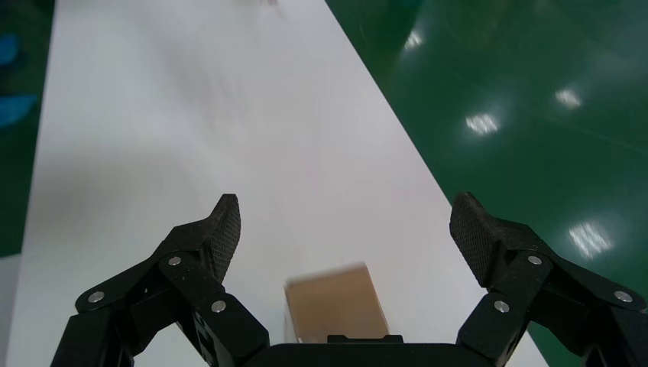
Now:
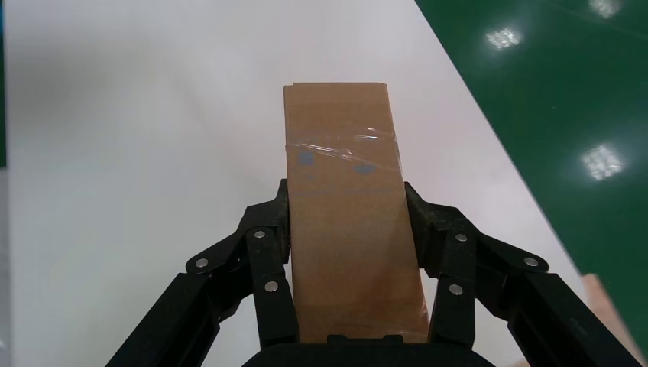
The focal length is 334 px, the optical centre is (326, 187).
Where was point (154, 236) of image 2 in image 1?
[155, 349]
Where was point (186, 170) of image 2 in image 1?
hidden
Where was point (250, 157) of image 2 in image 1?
[253, 269]
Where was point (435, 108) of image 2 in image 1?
[424, 225]
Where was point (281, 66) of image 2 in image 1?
[286, 181]
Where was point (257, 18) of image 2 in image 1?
[266, 137]
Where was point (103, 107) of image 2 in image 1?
[119, 214]
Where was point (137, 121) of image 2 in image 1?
[150, 229]
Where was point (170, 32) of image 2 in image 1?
[188, 146]
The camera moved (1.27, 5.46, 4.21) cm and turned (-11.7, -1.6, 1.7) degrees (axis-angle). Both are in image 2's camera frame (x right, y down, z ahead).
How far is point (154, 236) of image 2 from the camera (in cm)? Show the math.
Same point in image 1: (155, 349)
Lens distortion: small
With the camera's turn undone = (155, 349) rotated by (11.7, 1.6, -1.7) degrees = (182, 274)
Disparity in y = 274 - 236 = 38 px
Pixels from centre = 274 - 187 = 87 px
Depth = (focal length · move down - pixels from centre · move ahead) / disparity = (334 · 5.46 - 87 · 4.21) / 38 = (1823.64 - 366.27) / 38 = 1457.37 / 38 = 38.4 cm
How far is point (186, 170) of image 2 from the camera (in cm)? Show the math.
Same point in image 1: hidden, so can't triangulate
Depth ≈ 40.2 cm
